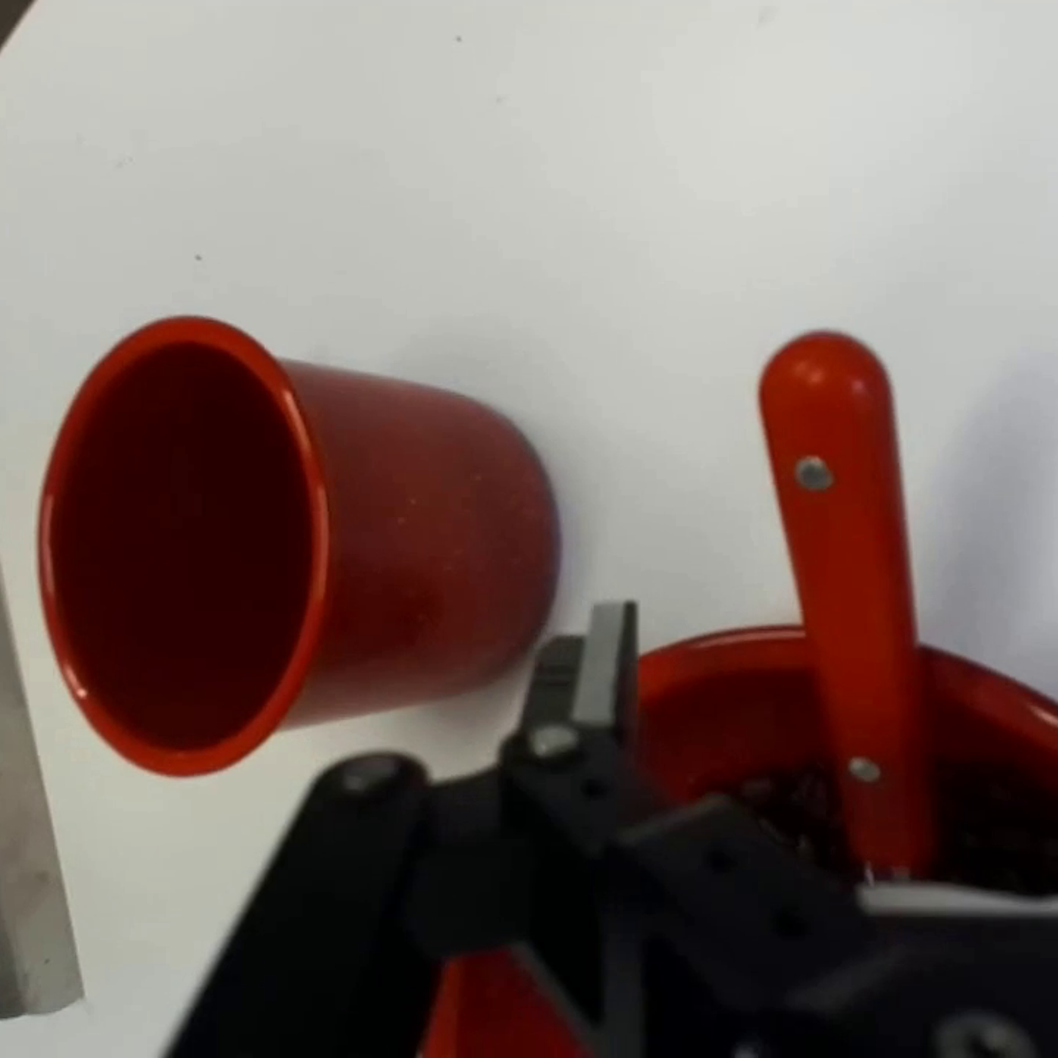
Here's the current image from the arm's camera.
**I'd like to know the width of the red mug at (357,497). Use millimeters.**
80 millimeters

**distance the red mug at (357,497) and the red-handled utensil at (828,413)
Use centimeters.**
11.0 centimeters

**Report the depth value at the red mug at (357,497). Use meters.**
0.209 meters

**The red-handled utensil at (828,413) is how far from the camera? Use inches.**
5.4 inches

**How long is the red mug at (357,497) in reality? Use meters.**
0.113 meters

